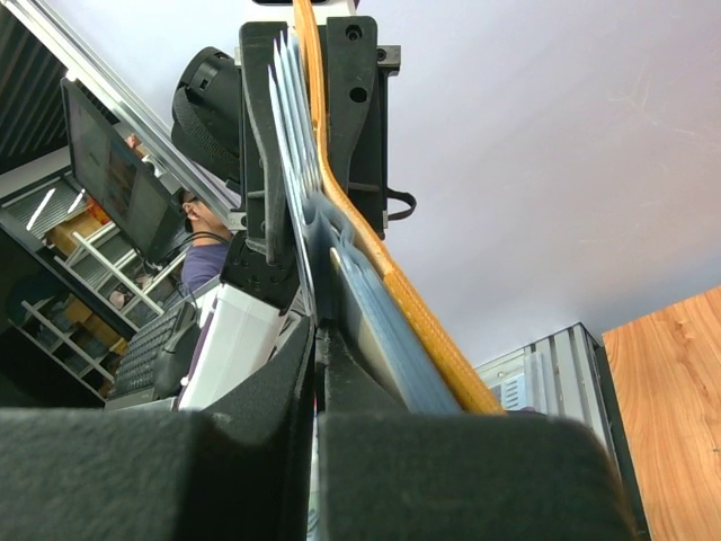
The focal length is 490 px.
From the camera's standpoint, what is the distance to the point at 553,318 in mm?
707

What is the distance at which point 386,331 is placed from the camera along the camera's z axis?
0.330 feet

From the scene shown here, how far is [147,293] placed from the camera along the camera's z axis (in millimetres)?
4129

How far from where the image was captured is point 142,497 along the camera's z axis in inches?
1.19

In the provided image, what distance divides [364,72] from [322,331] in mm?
122

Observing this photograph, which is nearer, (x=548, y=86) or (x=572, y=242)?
(x=548, y=86)

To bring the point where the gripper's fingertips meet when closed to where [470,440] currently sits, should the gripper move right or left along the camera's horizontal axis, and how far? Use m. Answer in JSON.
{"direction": "right", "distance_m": 0.020}

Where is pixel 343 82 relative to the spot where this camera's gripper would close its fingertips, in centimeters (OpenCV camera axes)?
(0.5, -9.5, 4.9)

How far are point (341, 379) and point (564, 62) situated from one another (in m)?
0.554

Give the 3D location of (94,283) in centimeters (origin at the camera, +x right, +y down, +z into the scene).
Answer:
(-230.8, 11.2, 408.0)

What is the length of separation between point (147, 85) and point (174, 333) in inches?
13.75

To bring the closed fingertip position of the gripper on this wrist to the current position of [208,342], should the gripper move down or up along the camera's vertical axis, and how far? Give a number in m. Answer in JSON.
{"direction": "down", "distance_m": 0.036}

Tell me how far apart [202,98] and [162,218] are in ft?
1.234

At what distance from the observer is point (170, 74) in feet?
2.127

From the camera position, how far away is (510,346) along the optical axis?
75.1 centimetres

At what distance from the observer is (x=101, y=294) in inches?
161.93

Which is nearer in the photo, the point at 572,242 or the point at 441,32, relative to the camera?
the point at 441,32

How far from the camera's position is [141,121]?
0.674m

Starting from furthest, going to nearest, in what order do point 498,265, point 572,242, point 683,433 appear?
point 498,265 > point 572,242 > point 683,433

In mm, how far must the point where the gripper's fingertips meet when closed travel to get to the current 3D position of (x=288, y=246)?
32

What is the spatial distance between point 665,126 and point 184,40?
589mm

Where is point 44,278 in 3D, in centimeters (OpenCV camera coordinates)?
(-275.0, 7.4, 407.3)

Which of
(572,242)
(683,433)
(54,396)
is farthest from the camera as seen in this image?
(54,396)

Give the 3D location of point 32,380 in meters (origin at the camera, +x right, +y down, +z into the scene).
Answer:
(-2.657, 0.889, 3.781)

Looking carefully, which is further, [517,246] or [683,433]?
[517,246]

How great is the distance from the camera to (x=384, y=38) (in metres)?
0.565

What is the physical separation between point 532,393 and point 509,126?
0.350 metres
